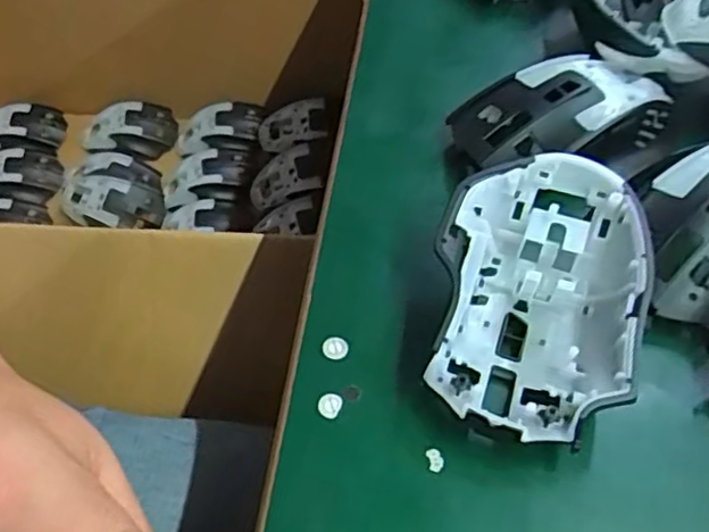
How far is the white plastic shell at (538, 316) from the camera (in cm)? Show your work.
Edge pixels: (539, 153), (539, 443)
Actual size ≈ 11.3 cm
Apparent size = 443 - 153 = 290 px
Focal length ≈ 700 px
Distance = focal length × actual size / apparent size = 700 × 11.3 / 290 = 27.3 cm
